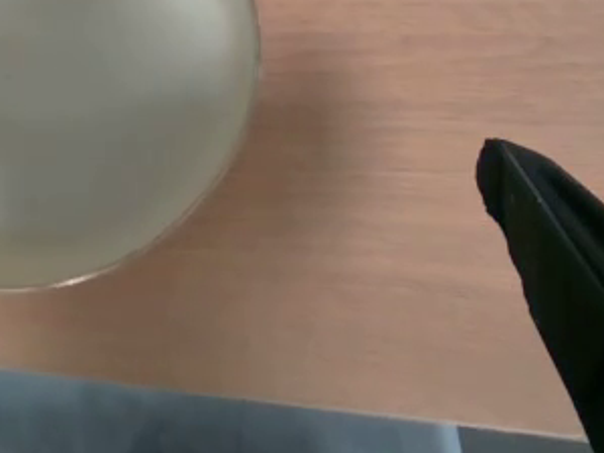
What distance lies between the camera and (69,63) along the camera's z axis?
0.195m

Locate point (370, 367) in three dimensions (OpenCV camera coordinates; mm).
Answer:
(17, 36, 181)

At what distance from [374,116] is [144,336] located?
9.2 centimetres

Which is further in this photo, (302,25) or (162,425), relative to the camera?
(162,425)

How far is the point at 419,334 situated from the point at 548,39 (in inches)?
3.89

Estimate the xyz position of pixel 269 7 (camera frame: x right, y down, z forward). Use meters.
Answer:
(-0.010, -0.070, 0.206)

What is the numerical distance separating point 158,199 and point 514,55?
0.115 meters

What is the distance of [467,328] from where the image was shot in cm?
18.5

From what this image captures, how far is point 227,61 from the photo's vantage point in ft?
0.652

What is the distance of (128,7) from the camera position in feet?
0.660

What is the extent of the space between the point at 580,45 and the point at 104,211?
5.91 inches

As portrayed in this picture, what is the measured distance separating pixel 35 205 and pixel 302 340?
86mm

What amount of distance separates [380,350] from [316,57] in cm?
8.8

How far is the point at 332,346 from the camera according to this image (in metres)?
0.182

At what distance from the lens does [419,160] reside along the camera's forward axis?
0.196 metres

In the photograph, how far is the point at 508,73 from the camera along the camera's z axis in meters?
0.206

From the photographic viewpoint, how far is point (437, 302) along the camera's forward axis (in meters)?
0.186

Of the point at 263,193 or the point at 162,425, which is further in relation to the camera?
the point at 162,425

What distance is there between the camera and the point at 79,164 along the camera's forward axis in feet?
0.617

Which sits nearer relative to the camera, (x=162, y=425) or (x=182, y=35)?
(x=182, y=35)

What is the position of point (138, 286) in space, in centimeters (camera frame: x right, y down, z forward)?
(-4.7, 1.7, 18.6)
